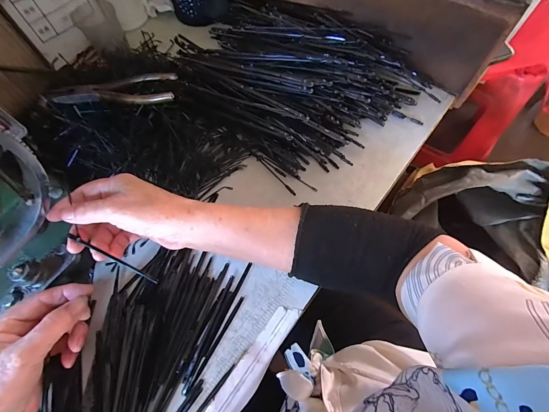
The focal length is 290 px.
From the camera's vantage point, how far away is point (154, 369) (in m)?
0.274

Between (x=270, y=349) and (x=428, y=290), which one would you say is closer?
(x=428, y=290)

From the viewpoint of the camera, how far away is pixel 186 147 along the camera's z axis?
38.1cm

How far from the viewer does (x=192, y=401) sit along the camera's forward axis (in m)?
0.268

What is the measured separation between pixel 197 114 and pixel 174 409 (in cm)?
33.1

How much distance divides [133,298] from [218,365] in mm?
113

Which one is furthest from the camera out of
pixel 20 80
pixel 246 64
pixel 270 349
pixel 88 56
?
pixel 88 56

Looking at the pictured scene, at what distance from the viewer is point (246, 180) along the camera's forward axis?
1.198ft

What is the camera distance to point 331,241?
26.6cm

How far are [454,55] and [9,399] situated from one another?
0.557 m

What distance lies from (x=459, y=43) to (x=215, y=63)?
0.309 metres

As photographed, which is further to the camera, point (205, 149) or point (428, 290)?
point (205, 149)

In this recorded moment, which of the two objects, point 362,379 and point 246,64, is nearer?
point 362,379

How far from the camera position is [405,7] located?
14.63 inches

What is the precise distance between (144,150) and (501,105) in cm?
92.8

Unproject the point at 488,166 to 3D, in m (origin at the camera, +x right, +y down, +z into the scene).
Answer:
(0.434, -0.081, 0.591)

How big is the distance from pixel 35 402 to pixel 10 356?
4.9cm

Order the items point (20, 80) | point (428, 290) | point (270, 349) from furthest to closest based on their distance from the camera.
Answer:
point (20, 80), point (270, 349), point (428, 290)

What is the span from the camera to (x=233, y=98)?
14.86 inches

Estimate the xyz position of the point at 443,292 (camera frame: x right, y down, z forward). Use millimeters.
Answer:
(122, 62, 210)

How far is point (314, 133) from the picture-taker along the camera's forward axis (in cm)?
36.6

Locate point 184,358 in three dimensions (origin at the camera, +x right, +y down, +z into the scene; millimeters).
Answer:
(-85, 144, 276)

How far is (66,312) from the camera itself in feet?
0.836
